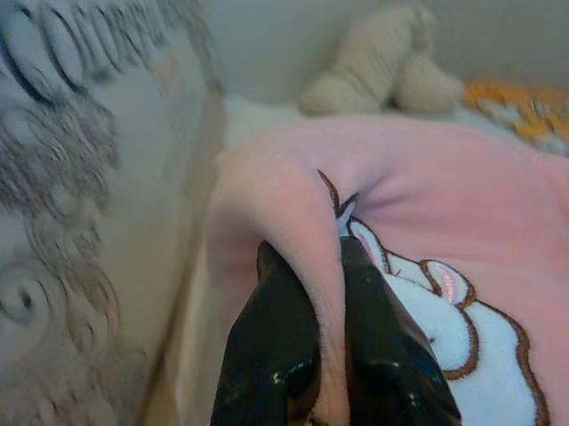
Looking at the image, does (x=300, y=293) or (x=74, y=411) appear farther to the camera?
(x=74, y=411)

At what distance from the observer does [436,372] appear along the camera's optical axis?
2.24 inches

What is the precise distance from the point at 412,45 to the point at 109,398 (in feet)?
3.283

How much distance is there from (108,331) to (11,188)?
4.53 inches

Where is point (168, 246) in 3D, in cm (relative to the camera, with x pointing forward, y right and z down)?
(40.9, -13.6, 3.7)

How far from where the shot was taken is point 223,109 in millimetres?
950

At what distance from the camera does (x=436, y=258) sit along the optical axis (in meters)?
0.121

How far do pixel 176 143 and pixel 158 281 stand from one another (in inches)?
9.12

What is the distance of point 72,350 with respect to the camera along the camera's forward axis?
0.682 feet

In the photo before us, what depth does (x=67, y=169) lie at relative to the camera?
234 mm

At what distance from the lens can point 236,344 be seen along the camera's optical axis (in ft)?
0.192

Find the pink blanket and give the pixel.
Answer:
[499,203]

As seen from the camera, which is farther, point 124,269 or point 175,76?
point 175,76

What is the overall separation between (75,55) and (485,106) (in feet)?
3.531

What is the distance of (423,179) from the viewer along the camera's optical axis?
0.127 metres

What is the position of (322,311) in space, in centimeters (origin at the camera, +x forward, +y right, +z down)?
(6.1, 0.6, 1.7)

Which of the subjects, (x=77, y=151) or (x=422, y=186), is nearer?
(x=422, y=186)

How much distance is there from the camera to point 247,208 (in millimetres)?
82
